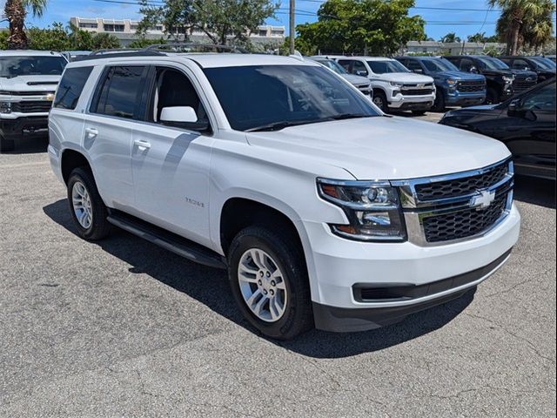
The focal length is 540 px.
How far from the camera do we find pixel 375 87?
17.5m

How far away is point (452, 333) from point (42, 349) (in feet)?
9.41

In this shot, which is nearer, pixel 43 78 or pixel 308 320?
pixel 308 320

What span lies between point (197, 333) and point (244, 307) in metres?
0.39

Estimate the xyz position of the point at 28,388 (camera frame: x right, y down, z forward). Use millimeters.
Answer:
(-1528, 1097, 3303)

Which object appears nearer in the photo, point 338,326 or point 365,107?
point 338,326

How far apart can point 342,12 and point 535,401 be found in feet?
155

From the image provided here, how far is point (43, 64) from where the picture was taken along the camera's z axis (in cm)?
1330

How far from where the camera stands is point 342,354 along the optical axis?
3602 millimetres

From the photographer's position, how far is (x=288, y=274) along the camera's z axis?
3.46 meters

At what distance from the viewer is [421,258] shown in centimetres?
312

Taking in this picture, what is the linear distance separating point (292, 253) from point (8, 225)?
4746mm

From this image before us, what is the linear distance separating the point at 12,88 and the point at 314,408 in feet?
36.2

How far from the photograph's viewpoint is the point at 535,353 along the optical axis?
3523mm

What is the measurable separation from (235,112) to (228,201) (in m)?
0.77

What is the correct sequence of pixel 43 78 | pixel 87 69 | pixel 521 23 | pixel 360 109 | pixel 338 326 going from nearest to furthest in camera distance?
pixel 521 23
pixel 338 326
pixel 360 109
pixel 87 69
pixel 43 78

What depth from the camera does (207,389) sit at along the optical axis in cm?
325

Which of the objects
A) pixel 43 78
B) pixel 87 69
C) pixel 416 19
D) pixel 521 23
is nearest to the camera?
pixel 521 23

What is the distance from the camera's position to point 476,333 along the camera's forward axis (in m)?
3.81

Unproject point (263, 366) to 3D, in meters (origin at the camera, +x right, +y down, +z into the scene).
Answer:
(-0.10, 1.01, 3.49)

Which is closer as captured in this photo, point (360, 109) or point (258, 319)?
point (258, 319)

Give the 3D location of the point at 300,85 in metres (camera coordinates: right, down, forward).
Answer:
(0.20, -1.09, 4.78)

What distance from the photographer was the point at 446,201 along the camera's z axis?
3197mm
